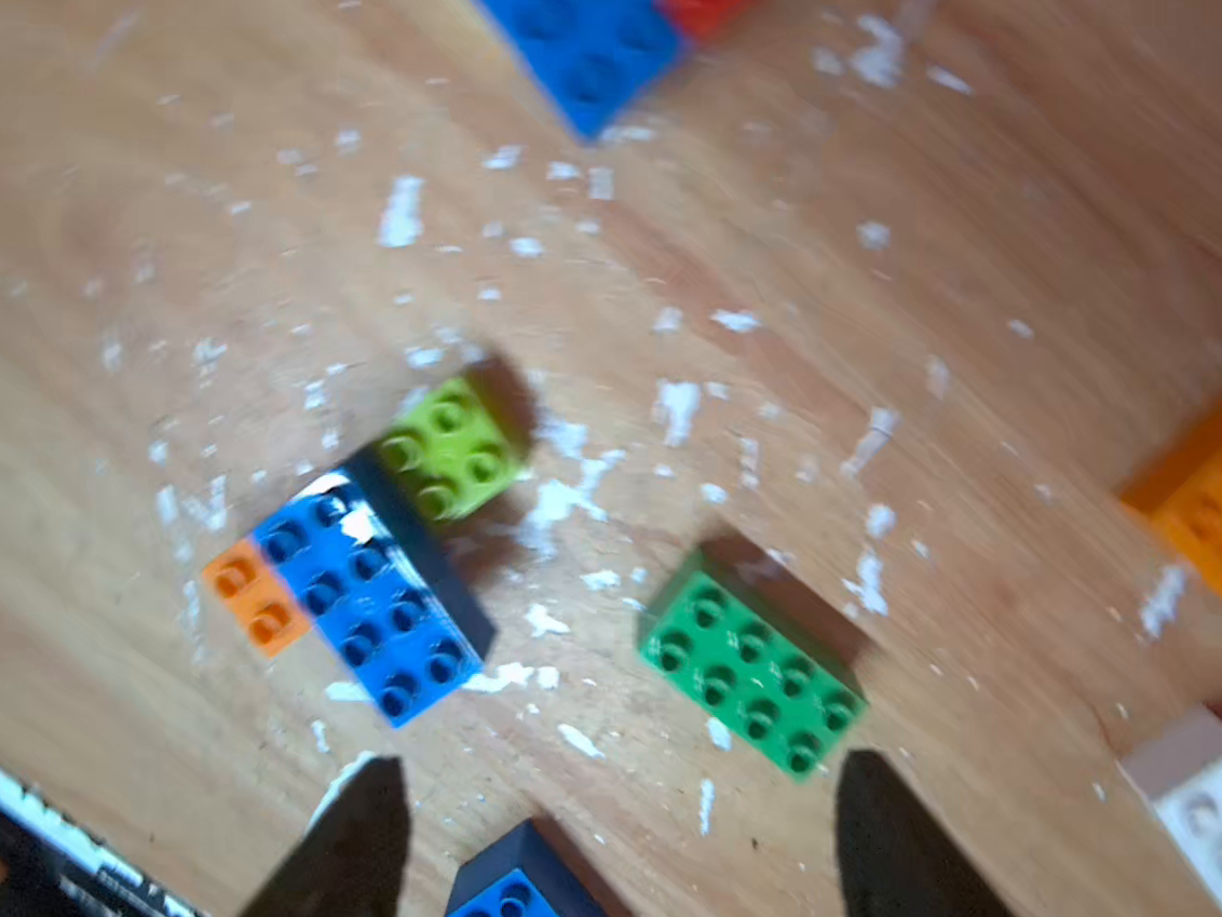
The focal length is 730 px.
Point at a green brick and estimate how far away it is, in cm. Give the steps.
Position in the image: (731, 656)
Edges: (711, 714), (784, 623)
Size in the image = √((784 - 711)² + (714 - 623)²) = 117 px
Physical size ≈ 3.3 cm
Depth = focal length × physical size / size in the image = 730 × 3.3 / 117 = 20.6 cm
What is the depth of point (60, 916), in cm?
25.8
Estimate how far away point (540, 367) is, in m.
0.219
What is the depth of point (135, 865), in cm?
25.1
